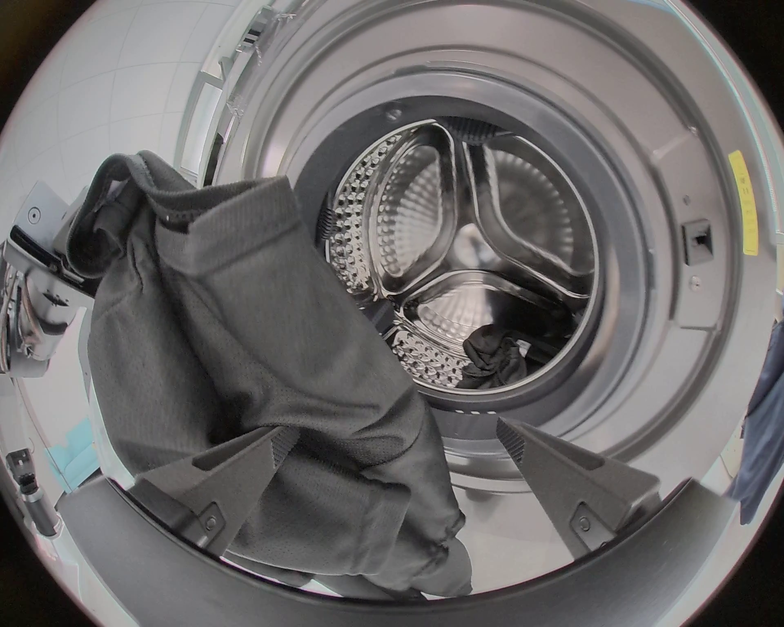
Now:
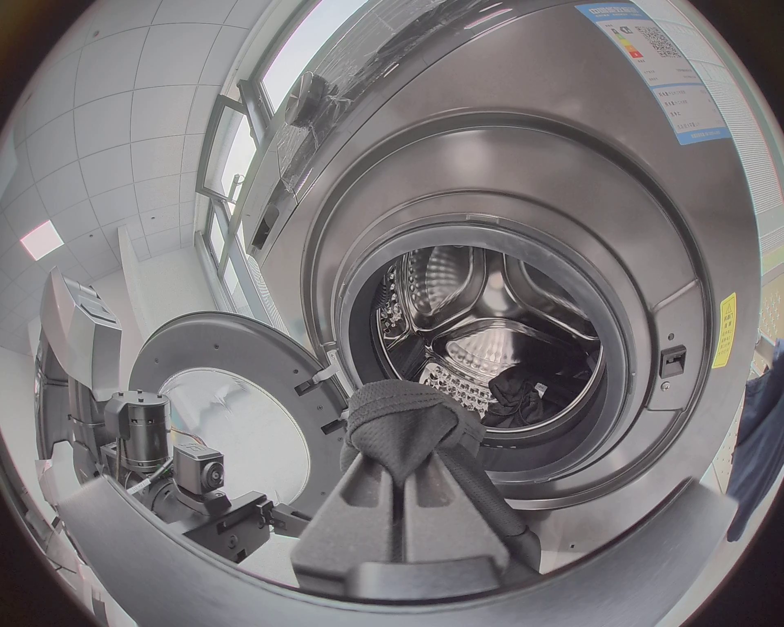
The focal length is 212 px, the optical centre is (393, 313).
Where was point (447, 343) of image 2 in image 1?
[419, 307]
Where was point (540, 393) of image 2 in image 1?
[523, 351]
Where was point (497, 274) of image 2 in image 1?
[470, 226]
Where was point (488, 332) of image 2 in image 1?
[463, 291]
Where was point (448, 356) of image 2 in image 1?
[421, 323]
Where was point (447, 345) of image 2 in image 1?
[419, 309]
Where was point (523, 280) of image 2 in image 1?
[499, 227]
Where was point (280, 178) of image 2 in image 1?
[227, 104]
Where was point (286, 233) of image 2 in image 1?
[229, 162]
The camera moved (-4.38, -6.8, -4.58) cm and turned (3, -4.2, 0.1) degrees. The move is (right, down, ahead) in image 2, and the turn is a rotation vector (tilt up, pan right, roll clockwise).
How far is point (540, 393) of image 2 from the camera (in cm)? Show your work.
In image 1: (523, 351)
Lens distortion: too large to triangulate
Depth by eye ≈ 29.8 cm
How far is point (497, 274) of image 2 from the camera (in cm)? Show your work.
In image 1: (470, 226)
Lens distortion: too large to triangulate
Depth by eye ≈ 38.7 cm
